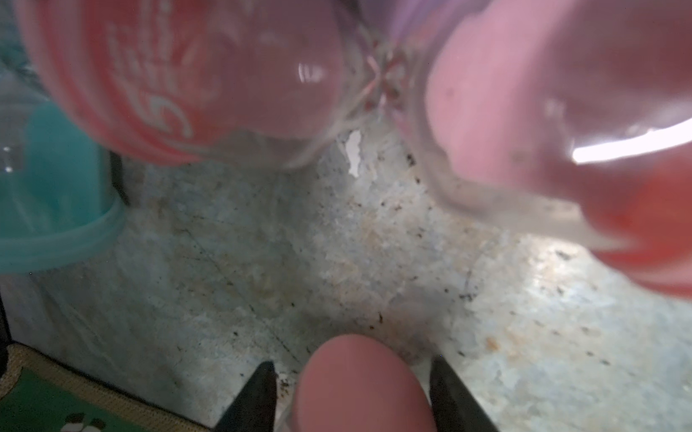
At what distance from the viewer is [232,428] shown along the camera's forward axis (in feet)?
0.22

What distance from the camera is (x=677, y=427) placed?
79mm

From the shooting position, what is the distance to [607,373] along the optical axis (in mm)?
78

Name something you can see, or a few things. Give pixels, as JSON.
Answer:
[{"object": "pink cap", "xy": [363, 400]}]

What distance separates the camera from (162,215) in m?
0.11

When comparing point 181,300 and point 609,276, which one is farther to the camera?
point 181,300

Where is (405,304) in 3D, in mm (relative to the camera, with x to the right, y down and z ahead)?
(19, 26, 91)

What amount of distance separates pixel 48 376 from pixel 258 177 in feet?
0.75

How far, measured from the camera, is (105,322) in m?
0.16

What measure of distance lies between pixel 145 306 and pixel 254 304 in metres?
0.07

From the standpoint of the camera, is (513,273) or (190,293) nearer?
(513,273)

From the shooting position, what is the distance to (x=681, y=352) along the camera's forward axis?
0.07 m

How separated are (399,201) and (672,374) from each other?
0.274 ft

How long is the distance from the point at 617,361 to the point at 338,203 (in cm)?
8.7

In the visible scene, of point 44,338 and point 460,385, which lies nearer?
point 460,385

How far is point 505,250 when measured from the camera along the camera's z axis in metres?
0.07

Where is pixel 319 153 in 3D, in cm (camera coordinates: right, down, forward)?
(-0.8, -1.7, 8.1)

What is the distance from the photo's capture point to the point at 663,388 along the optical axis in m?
0.08
